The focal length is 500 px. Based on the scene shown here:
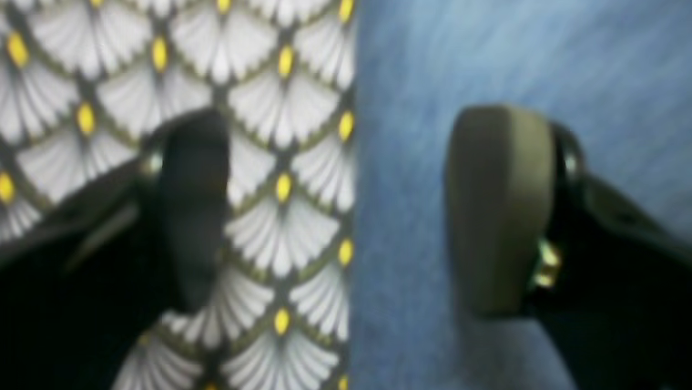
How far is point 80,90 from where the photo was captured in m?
0.13

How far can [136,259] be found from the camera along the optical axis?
8.3 centimetres

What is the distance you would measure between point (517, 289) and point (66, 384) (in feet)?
0.24

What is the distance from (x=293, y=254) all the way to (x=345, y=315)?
0.075 ft

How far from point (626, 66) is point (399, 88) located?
60 millimetres

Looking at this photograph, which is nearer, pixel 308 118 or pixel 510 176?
pixel 510 176

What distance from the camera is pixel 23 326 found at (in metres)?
0.06

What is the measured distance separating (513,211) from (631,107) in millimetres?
70

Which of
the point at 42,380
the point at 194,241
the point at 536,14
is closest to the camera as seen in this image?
the point at 42,380

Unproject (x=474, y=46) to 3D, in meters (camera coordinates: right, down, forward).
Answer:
(0.034, -0.039, 0.128)

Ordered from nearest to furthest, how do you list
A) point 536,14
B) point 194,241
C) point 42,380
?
point 42,380 → point 194,241 → point 536,14

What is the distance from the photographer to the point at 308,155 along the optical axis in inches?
5.64

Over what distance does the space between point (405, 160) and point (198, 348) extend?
0.247 feet

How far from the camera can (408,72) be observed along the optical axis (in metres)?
0.13

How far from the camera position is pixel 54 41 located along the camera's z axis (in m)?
0.13

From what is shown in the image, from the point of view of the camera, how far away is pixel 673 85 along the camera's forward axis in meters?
0.13

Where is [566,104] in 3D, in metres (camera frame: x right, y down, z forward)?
(0.057, -0.024, 0.127)

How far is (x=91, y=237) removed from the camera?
0.241 ft

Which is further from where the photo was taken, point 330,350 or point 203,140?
point 330,350

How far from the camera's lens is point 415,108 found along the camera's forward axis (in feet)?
0.42

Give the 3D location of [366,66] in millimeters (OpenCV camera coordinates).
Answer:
(6, -36, 139)

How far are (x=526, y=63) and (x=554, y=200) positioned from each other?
5.9 cm

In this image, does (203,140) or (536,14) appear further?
(536,14)
